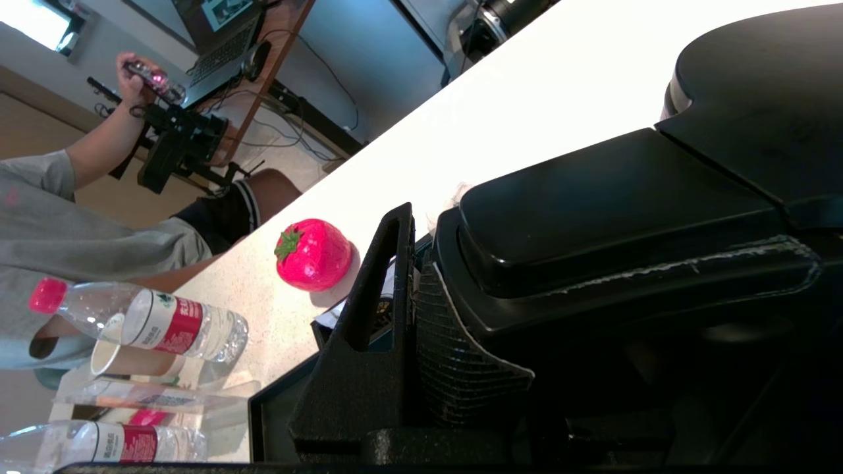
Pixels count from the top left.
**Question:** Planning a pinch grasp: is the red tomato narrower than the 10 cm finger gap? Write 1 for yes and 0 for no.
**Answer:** 1

